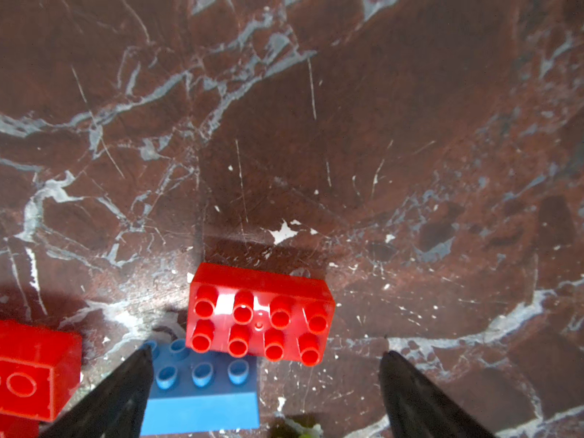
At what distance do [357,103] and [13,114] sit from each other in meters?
0.145

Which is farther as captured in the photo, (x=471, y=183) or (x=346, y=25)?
(x=471, y=183)

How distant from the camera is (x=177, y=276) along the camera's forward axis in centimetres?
11.8

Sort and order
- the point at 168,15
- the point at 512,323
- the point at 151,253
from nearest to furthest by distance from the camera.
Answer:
the point at 168,15 < the point at 151,253 < the point at 512,323

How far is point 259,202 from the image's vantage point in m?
0.114

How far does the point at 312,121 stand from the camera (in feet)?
0.355

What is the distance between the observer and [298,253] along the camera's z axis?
123mm

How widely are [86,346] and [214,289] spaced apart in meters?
0.090

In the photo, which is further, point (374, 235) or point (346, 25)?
point (374, 235)

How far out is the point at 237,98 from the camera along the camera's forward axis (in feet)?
0.333

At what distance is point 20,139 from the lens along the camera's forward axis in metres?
0.093

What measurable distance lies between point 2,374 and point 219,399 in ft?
0.345

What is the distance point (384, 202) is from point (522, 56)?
0.243 ft

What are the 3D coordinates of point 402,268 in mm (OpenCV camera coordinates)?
(54, 23, 132)

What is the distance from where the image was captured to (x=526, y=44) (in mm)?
112

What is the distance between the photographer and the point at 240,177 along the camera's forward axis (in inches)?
4.34

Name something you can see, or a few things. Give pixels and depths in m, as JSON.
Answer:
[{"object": "blue brick", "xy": [202, 394], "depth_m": 0.103}, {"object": "studs-up red brick", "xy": [259, 315], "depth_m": 0.108}, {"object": "marble tabletop", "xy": [262, 114], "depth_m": 0.105}]

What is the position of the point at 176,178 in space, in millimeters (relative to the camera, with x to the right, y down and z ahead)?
(-52, -17, 106)
